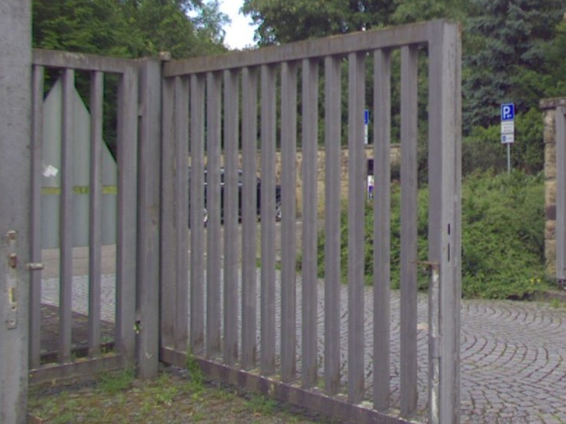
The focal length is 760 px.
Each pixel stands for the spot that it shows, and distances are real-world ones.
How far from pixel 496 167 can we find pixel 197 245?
52.6 feet

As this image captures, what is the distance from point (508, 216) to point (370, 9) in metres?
45.1

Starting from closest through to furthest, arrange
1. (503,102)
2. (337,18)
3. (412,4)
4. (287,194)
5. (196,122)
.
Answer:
(287,194) < (196,122) < (503,102) < (412,4) < (337,18)

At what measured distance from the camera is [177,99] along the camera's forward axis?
551cm

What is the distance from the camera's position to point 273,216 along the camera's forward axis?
187 inches

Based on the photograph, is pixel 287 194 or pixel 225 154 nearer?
pixel 287 194

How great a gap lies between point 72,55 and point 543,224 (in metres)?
47.7

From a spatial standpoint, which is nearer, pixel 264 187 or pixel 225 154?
pixel 264 187

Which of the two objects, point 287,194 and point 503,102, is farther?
point 503,102

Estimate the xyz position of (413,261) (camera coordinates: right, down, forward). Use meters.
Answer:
(1.83, 0.67, 10.54)

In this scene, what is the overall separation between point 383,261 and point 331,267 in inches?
39.0

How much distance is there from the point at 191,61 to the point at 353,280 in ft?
21.4

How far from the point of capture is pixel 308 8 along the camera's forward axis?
154ft

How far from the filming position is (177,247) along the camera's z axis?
5.58 meters

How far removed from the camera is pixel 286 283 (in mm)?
11526

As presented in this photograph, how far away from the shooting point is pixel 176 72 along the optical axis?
5432 millimetres

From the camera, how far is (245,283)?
11.7 meters

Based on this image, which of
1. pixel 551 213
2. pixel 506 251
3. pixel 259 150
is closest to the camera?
pixel 259 150

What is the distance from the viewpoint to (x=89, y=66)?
184ft

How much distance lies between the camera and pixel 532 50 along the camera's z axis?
2250 cm

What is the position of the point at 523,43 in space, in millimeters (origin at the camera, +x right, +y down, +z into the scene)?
(7612, -5198, 23046)

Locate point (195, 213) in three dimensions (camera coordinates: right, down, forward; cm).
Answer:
(-57, 1, 535)

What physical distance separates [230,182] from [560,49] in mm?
19194
